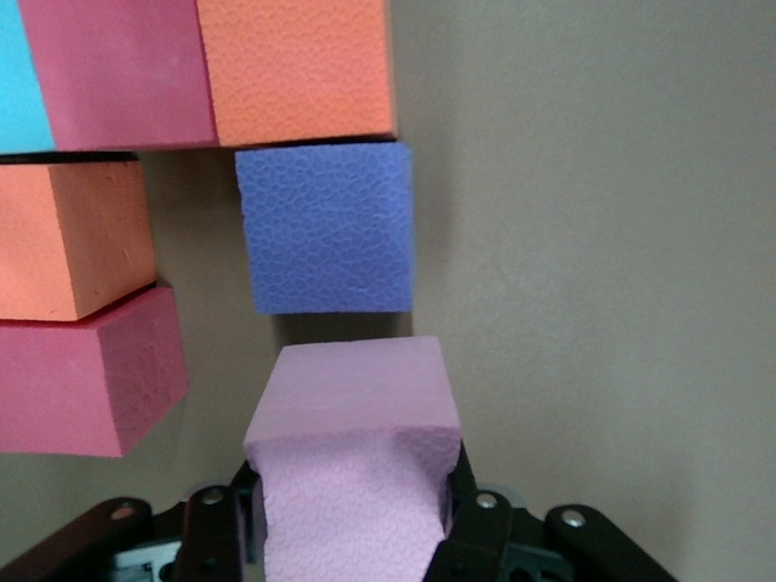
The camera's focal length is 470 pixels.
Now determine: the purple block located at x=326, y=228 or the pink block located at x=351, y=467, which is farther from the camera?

The purple block

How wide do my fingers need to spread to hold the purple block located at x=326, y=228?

6.0cm

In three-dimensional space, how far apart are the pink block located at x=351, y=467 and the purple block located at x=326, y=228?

8.0cm

